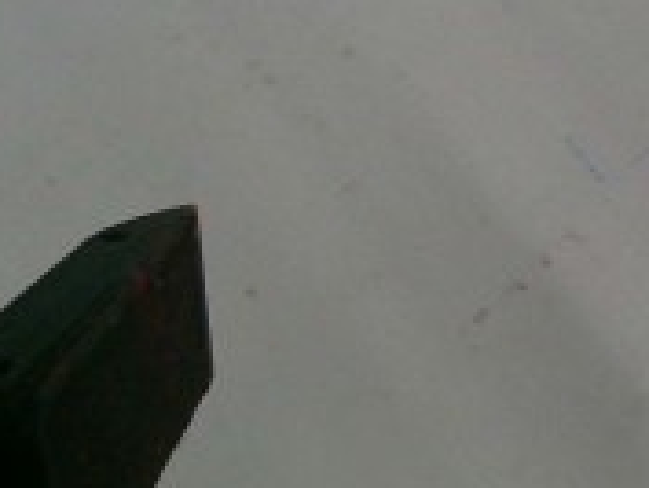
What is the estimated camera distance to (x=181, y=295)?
94 millimetres

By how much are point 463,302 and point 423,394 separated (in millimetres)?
27

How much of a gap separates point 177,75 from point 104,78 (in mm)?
21

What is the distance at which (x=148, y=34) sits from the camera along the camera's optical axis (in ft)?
0.780

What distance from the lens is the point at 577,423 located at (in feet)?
0.691

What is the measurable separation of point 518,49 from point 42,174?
0.140 meters

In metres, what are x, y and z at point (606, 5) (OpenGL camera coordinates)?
(0.080, 0.067, -0.213)

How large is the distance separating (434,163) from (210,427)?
3.75 inches

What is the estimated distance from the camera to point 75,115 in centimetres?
24.1

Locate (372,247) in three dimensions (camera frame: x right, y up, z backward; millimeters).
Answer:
(14, -1, -223)

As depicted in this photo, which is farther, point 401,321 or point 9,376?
point 401,321

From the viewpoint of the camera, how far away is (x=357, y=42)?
226mm

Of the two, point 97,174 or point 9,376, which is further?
point 97,174

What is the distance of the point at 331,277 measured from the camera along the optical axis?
22.5cm

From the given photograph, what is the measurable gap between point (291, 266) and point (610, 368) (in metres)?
0.092

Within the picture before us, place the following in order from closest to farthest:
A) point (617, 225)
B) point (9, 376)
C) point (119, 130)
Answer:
point (9, 376) → point (617, 225) → point (119, 130)

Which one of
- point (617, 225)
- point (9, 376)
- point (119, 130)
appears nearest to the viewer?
point (9, 376)

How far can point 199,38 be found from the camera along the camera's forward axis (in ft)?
0.770

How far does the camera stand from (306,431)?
0.225 meters

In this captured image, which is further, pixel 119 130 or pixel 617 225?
pixel 119 130

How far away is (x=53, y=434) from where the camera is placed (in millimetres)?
70

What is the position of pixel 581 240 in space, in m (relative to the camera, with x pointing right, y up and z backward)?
(0.071, 0.001, -0.212)

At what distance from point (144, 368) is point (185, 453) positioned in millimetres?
153
